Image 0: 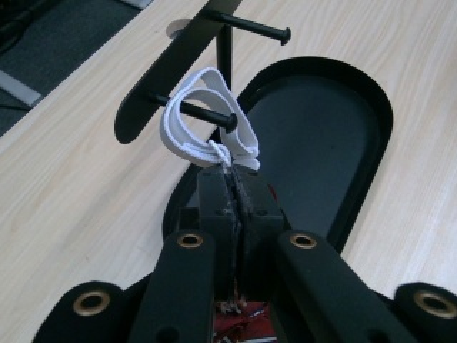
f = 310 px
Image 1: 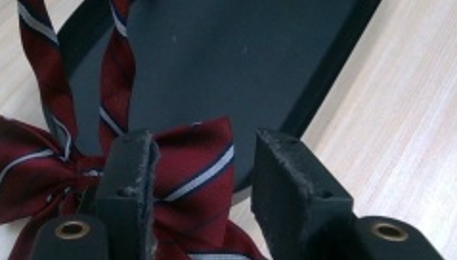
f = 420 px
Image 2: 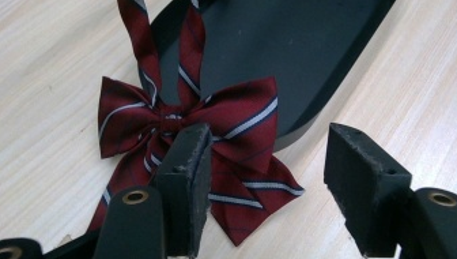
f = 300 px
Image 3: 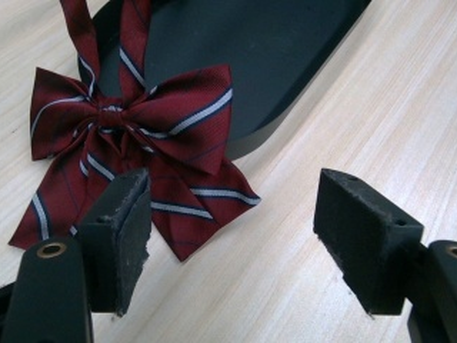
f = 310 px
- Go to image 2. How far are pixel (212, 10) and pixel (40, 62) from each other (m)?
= 0.160
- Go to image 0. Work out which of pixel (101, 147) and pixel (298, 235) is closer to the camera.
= pixel (298, 235)
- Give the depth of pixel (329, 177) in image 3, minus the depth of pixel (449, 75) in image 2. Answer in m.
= -0.156
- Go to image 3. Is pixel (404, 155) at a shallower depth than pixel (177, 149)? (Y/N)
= N
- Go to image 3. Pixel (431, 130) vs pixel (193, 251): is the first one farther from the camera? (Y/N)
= Y
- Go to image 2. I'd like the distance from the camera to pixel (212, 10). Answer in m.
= 0.283
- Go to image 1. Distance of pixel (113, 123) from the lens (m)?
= 0.179
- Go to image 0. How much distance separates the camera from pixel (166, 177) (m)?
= 0.330
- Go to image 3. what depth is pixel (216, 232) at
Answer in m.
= 0.190
